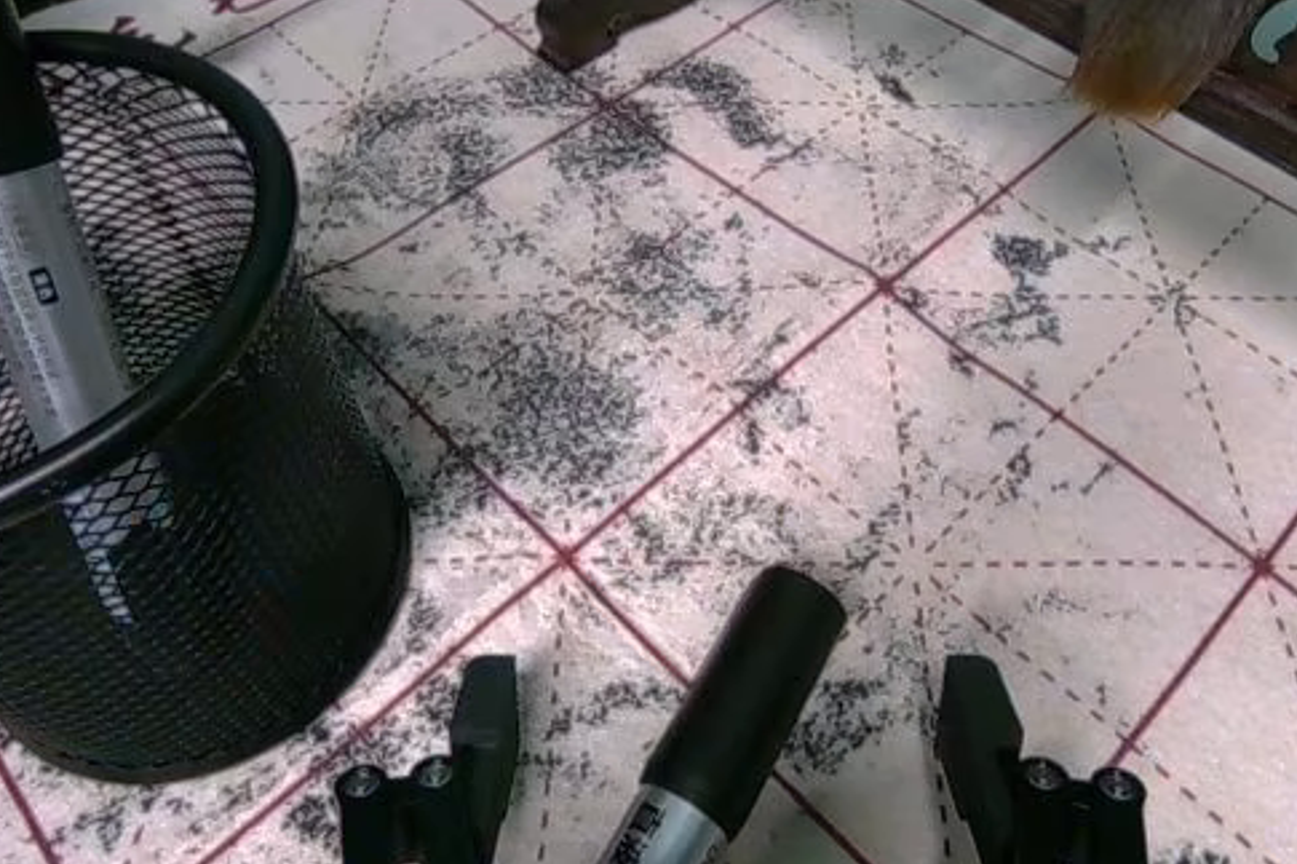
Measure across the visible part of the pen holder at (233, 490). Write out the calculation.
True span: about 12.4 cm
Opposite edges: (119, 38), (119, 779)
Apparent span = 779 - 38 = 741 px
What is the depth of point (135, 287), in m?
0.20
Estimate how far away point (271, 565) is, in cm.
16.0
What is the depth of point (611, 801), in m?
0.18
